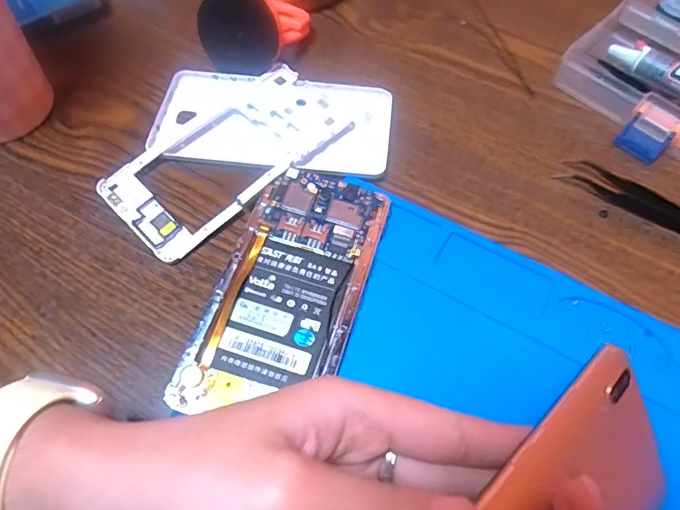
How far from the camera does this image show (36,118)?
1.008 ft

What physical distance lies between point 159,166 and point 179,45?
0.108 meters

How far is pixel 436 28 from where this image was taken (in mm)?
362

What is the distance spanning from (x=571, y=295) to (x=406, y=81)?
0.578ft

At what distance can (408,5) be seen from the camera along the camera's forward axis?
375mm

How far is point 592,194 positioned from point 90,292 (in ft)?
0.938

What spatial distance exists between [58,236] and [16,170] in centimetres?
5.9

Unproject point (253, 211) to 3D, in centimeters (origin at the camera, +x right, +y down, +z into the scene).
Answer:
(-4.8, -2.4, 27.0)

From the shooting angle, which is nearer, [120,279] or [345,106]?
[120,279]

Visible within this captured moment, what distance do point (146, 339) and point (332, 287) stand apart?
0.095 meters

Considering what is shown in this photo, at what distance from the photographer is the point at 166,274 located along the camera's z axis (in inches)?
10.18

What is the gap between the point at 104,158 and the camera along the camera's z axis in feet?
0.988

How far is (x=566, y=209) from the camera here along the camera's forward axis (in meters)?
0.285

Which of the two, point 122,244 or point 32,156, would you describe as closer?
point 122,244

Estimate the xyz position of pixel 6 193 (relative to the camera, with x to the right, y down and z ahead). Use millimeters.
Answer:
(-190, -35, 278)

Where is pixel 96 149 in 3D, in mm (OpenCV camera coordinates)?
(-150, -65, 303)

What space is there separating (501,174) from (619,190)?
68 mm

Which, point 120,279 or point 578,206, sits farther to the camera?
point 578,206

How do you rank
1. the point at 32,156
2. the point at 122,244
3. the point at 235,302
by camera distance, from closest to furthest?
the point at 235,302 < the point at 122,244 < the point at 32,156

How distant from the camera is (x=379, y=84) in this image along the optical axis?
33.1 cm

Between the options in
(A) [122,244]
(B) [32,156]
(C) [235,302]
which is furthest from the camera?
(B) [32,156]

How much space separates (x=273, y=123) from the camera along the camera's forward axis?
0.306 m

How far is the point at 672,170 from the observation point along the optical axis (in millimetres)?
303
